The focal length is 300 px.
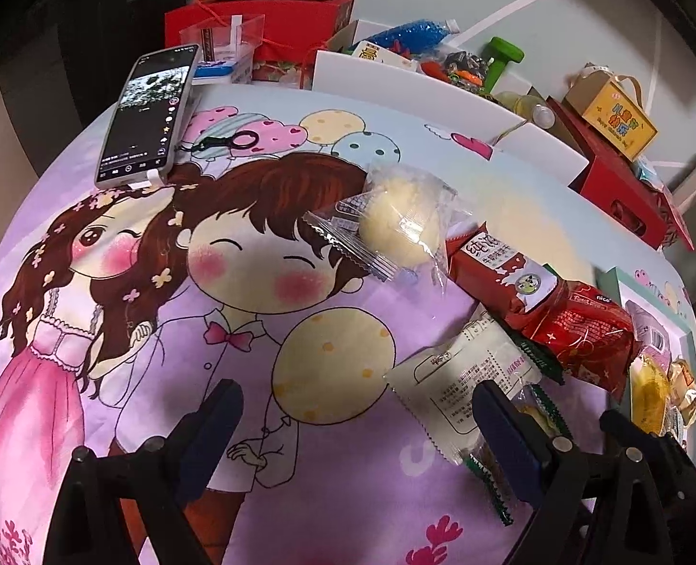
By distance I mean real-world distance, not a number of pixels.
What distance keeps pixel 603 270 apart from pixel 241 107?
1.411ft

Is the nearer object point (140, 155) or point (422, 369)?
point (422, 369)

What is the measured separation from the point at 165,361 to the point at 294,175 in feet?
0.498

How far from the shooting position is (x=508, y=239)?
220 millimetres

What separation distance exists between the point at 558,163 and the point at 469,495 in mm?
429

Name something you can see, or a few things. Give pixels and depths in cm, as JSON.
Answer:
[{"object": "bun", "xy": [400, 226], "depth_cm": 15.7}, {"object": "white packet", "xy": [463, 379], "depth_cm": 13.8}, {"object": "phone", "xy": [148, 116], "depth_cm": 17.9}]

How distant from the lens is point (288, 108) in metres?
0.252

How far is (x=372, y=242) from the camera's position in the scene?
16.2 cm

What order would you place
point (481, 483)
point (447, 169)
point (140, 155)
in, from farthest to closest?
point (447, 169), point (140, 155), point (481, 483)

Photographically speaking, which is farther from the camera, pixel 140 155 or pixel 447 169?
pixel 447 169

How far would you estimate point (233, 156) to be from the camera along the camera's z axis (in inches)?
8.13

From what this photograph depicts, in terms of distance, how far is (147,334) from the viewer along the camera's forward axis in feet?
0.438

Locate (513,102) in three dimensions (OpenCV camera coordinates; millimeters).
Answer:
(299, -337, 403)

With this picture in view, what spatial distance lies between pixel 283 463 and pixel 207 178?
193mm

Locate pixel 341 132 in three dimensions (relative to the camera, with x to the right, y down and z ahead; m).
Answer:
(-0.006, -0.136, 0.242)

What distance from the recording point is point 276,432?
0.411ft

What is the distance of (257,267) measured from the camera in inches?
6.35

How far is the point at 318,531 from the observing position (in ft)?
0.344
